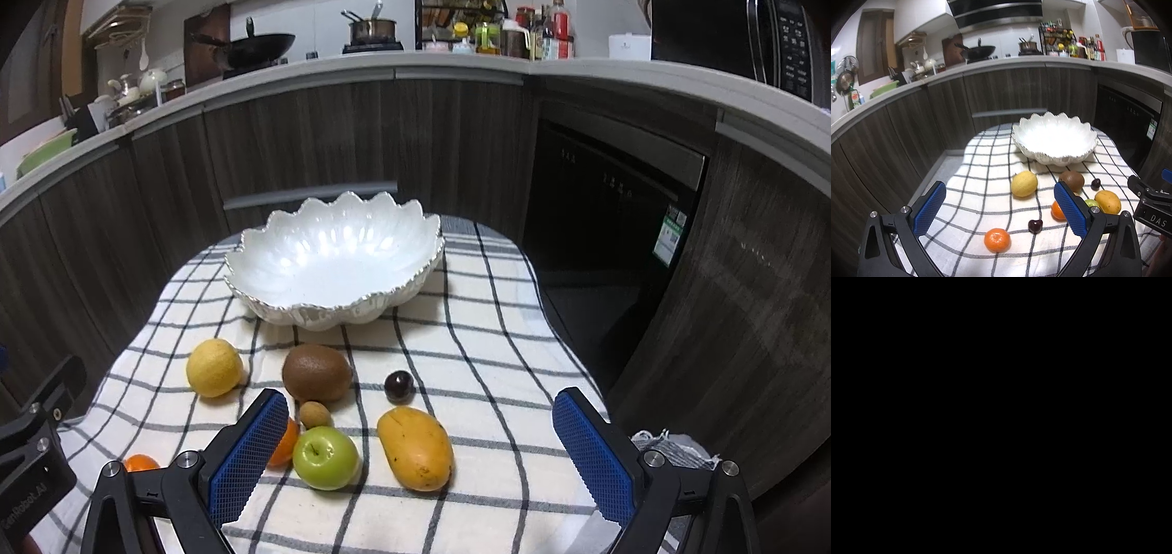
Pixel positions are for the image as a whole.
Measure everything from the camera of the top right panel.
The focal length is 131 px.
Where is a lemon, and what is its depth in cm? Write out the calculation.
Pixel: (1024, 183)
Opposite edges: (1010, 188), (1037, 180)
Span in pixels = √((1037 - 1010)² + (188 - 180)²) = 28 px
True span ≈ 6.1 cm
Distance from the camera = focal length · true span / span in pixels = 131 · 6.1 / 28 = 28.5 cm
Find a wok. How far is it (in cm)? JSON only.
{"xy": [980, 51], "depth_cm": 88.3}
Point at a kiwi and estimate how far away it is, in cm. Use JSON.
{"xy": [1071, 180], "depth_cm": 24.8}
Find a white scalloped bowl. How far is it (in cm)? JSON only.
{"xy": [1055, 138], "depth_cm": 46.0}
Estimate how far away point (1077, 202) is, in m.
0.071
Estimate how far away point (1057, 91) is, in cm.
82.1
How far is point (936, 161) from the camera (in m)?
1.132
